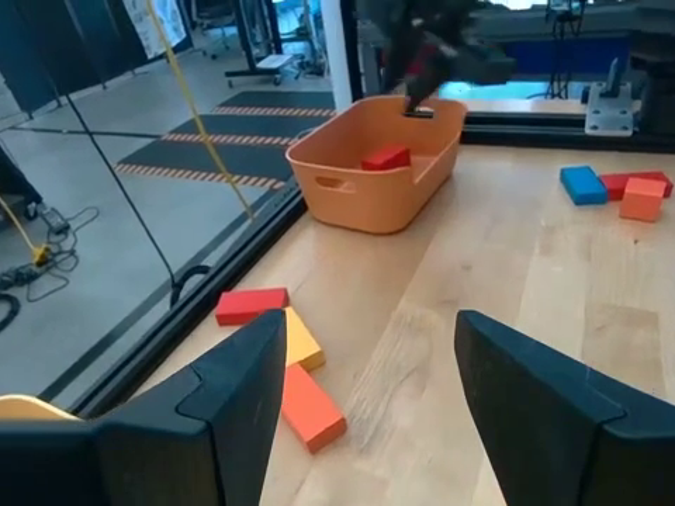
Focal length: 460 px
(1) Suppose someone insists the small light-blue block near (587, 190) is not farther from the camera than the orange block near (315, 419). Are they right or wrong?
Options: wrong | right
Solution: wrong
(2) When passing the small light-blue block near (587, 190) over to the orange block near (315, 419), does the object travel rightward in the photo?
Options: yes | no
Solution: no
(3) Would the small light-blue block near (587, 190) get closer to the centre if the camera's view shifted left?
Options: yes | no
Solution: no
